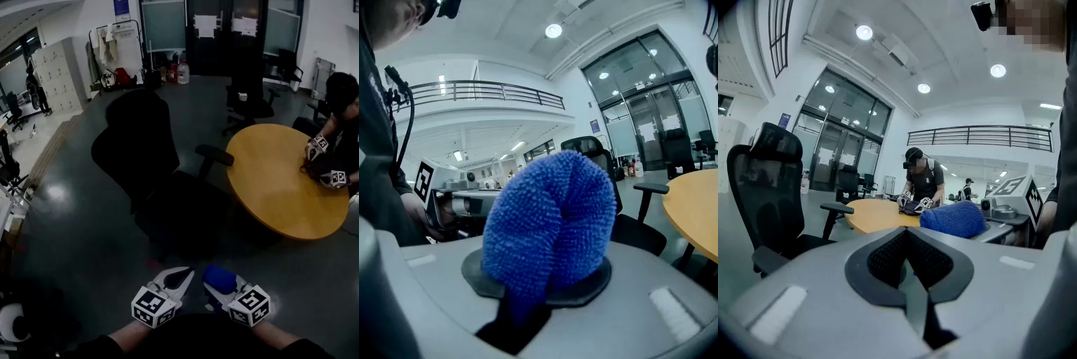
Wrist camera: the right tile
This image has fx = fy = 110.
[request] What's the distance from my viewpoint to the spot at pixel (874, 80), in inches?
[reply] 128.4 in
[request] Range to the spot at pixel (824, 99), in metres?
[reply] 2.861 m
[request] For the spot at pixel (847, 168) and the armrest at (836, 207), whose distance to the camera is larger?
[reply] The spot at pixel (847, 168)
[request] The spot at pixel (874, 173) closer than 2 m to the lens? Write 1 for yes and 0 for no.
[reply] 0
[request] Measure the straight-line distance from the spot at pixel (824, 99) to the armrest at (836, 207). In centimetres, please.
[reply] 435.2 cm
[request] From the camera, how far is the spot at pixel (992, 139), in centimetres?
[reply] 268.7 cm
